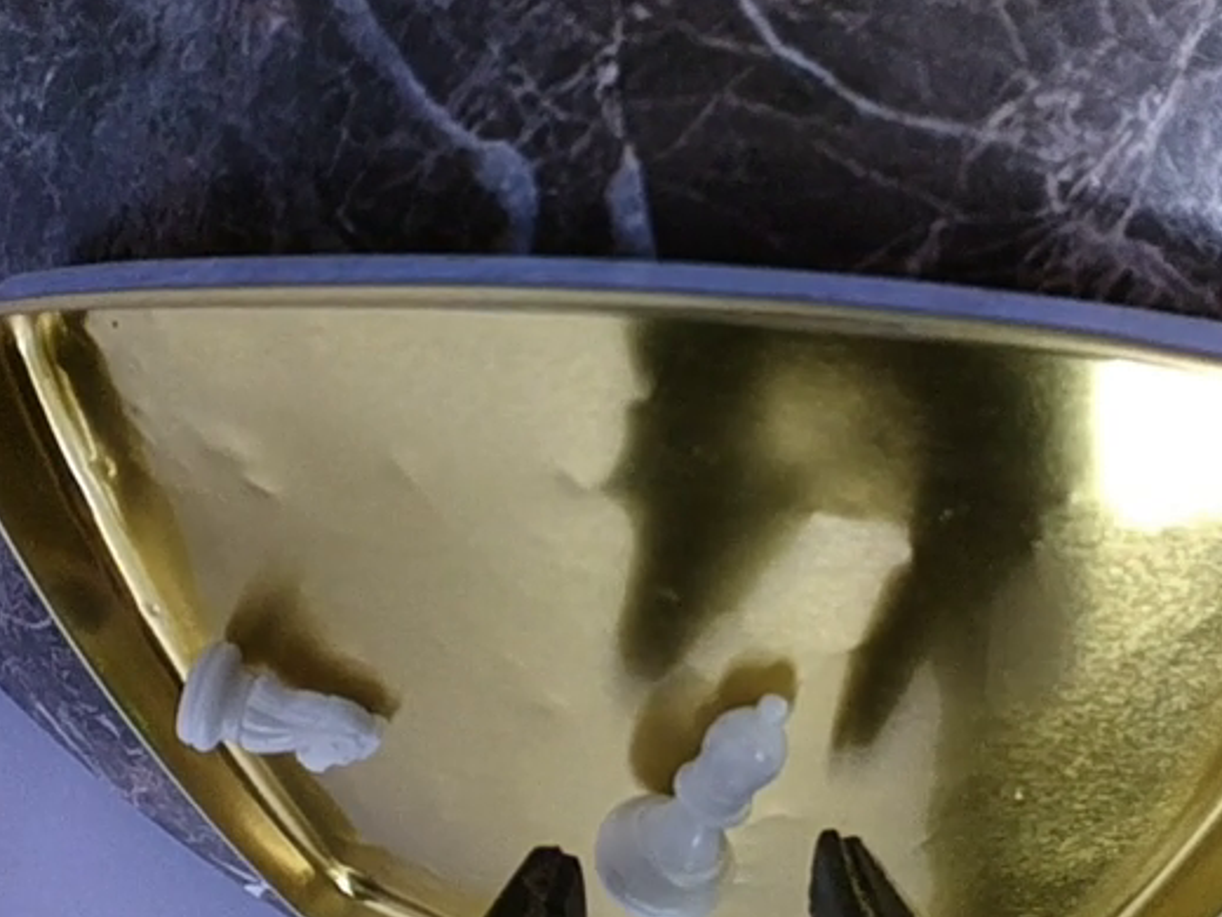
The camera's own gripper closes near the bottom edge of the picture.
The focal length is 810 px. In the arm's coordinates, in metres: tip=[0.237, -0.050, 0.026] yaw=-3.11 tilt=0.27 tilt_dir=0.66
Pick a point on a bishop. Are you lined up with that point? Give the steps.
Bishop: pixel (696, 812)
Spot straight below the gripper: (705, 855)
Offset right in the image ~ -0.002 m
Offset up in the image ~ 0.006 m
Image right, in the arm's axes = (cos(yaw), sin(yaw)) = (cos(-3.11), sin(-3.11)) = (-1.000, -0.032)
Image up, in the arm's axes = (-sin(yaw), cos(yaw)) = (0.032, -1.000)
Move = offset right * image right + offset up * image up = -0.002 * (-1.000, -0.032) + 0.006 * (0.032, -1.000) = (0.002, -0.006) m
Goal = tip + move = (0.237, -0.050) + (0.002, -0.006) = (0.239, -0.056) m
Length of the move = sqrt(0.002**2 + (-0.006)**2) = 0.006 m
Lined up (within 0.02 m)? 0.006 < 0.02, so yes
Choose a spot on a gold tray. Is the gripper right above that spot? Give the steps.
Gold tray: pixel (1124, 661)
Spot straight below the gripper: (705, 855)
Offset right in the image ~ 0.045 m
Offset up in the image ~ 0.035 m
Image right, in the arm's axes = (cos(yaw), sin(yaw)) = (cos(-3.11), sin(-3.11)) = (-1.000, -0.032)
Image up, in the arm's axes = (-sin(yaw), cos(yaw)) = (0.032, -1.000)
Move = offset right * image right + offset up * image up = 0.045 * (-1.000, -0.032) + 0.035 * (0.032, -1.000) = (-0.044, -0.036) m
Goal = tip + move = (0.237, -0.050) + (-0.044, -0.036) = (0.193, -0.086) m
Length of the move = sqrt((-0.044)**2 + (-0.036)**2) = 0.057 m
Lined up (within 0.02 m)? 0.057 >= 0.02, so no
